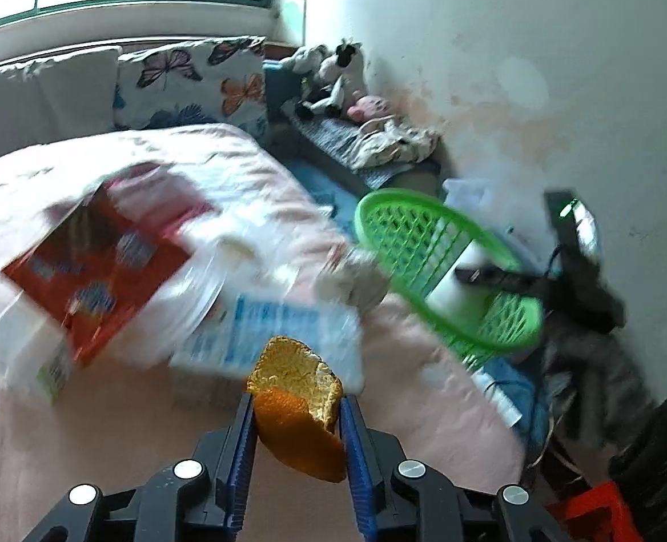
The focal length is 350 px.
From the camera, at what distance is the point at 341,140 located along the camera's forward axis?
3.937 ft

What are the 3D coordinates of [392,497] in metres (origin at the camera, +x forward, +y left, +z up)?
(0.067, -0.015, -0.050)

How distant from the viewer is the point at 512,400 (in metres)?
0.646

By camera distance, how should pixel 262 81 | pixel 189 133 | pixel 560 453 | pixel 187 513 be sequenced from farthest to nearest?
pixel 262 81, pixel 560 453, pixel 189 133, pixel 187 513

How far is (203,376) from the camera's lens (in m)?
0.169

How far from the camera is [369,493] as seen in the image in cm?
6.7

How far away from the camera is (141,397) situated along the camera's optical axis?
7.06 inches

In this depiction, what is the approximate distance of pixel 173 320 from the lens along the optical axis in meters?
0.175

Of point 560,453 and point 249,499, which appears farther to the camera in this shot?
point 560,453

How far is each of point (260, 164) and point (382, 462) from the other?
454 millimetres

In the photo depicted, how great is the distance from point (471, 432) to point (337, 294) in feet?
0.479

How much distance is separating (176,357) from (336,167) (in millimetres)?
1148

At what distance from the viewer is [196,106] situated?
3.409 ft

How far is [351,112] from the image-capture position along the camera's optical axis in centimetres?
121.2

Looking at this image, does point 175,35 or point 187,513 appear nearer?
point 187,513

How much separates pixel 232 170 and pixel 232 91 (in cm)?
86.0

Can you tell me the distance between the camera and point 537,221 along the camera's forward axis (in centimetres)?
90.4

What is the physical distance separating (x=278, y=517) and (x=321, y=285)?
0.160 metres

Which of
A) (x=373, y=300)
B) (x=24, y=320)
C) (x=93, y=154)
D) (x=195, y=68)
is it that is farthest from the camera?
(x=195, y=68)

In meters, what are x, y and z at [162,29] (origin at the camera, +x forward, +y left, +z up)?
(1.381, 0.840, 1.326)

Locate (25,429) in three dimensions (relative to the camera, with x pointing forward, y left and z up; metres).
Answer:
(0.131, 0.180, -0.088)

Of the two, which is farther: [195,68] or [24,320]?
[195,68]

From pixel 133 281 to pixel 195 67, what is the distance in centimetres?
114.3
